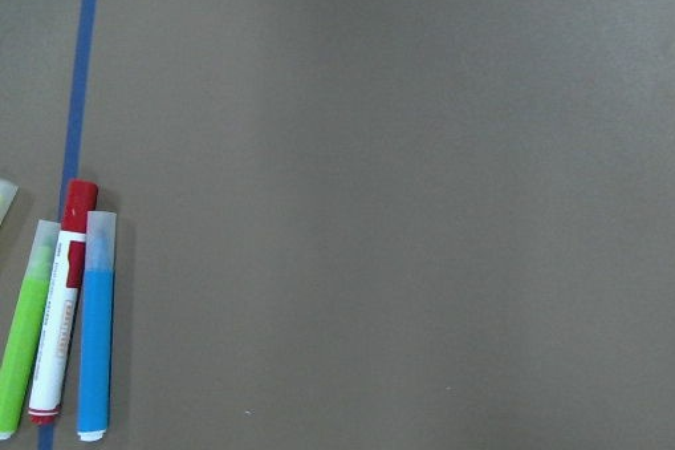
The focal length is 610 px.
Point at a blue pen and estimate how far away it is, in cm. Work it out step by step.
Position in the image: (98, 278)
Edges: (92, 441), (101, 212)
Size in pixels = sqrt((101 - 92)^2 + (441 - 212)^2) = 229 px
True size: about 13.3 cm
Distance from the camera = focal length * true size / size in pixels = 610 * 13.3 / 229 = 35.4 cm
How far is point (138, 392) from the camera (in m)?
0.360
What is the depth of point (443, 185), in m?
0.340
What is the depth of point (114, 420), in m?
0.362
